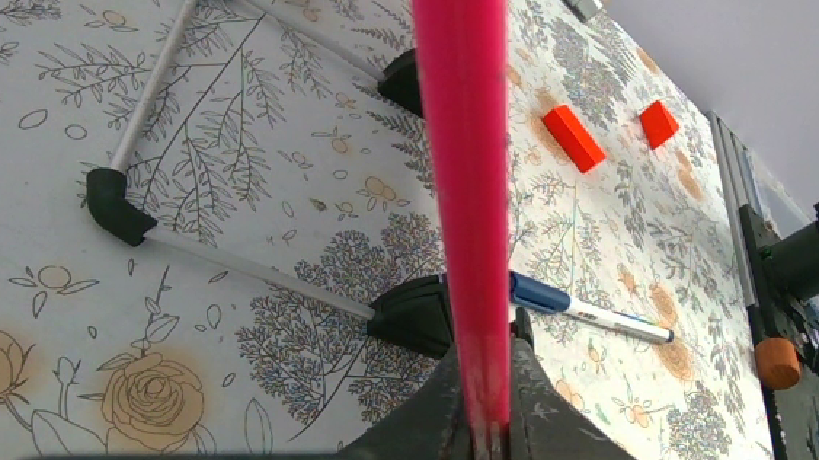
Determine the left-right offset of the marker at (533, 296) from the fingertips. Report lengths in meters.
Right: 0.019 m.
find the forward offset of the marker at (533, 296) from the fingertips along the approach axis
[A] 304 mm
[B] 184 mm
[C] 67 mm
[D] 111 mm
D
